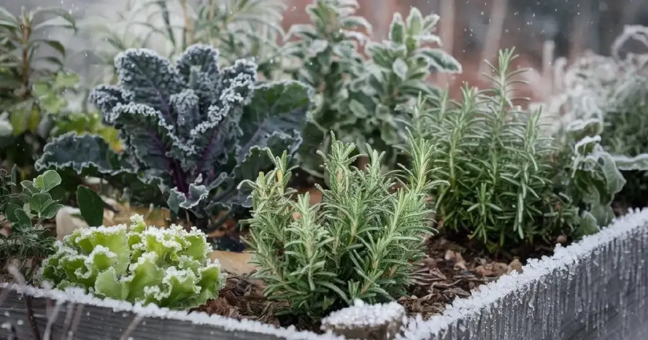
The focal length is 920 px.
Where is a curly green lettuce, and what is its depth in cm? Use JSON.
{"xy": [137, 264], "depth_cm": 96.7}
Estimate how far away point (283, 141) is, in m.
1.245
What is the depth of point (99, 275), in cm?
95.8
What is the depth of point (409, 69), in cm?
143.5
